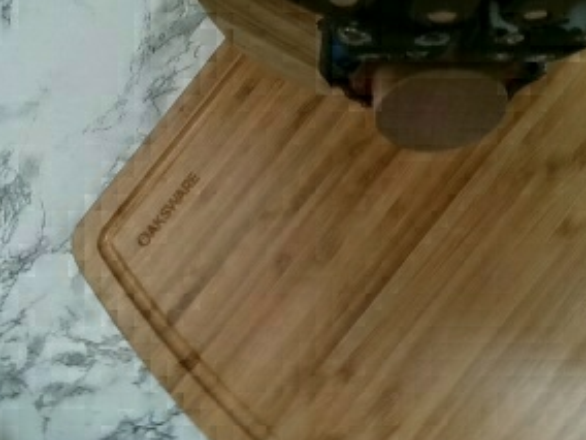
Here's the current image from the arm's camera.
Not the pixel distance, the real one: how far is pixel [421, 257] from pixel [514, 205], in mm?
approximately 49 millimetres

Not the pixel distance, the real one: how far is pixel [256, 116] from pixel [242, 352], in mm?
approximately 125 millimetres

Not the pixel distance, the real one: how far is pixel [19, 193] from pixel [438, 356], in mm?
approximately 274 millimetres

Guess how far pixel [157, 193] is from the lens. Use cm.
approximately 35.4 centimetres

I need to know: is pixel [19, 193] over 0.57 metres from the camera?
no

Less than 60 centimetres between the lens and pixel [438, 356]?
yes

